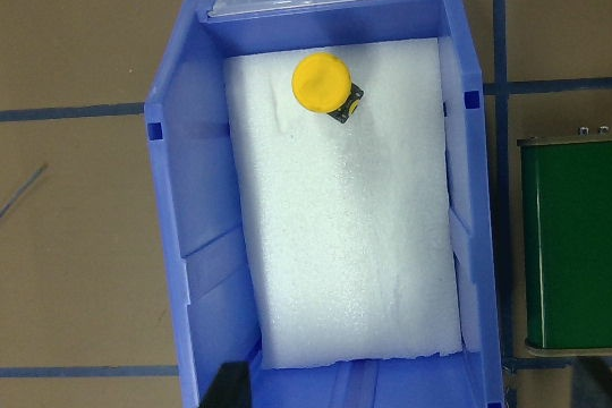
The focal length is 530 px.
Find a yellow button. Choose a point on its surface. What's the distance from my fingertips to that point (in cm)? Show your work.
Where the fingertips would meet: pixel (406, 371), depth: about 16.0 cm
Yellow button: pixel (321, 78), depth: about 33.5 cm
Forward = object depth - fingertip depth = 33.5 - 16.0 = 17.5 cm
Right of the fingertips: about -4.1 cm
Down from the fingertips: about -12.4 cm
Total distance = sqrt(forward^2 + right^2 + down^2) = sqrt(17.5^2 + (-4.1)^2 + (-12.4)^2) = 21.8 cm
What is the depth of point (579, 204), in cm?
37.1
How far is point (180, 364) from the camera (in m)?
0.333
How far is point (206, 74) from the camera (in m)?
0.389
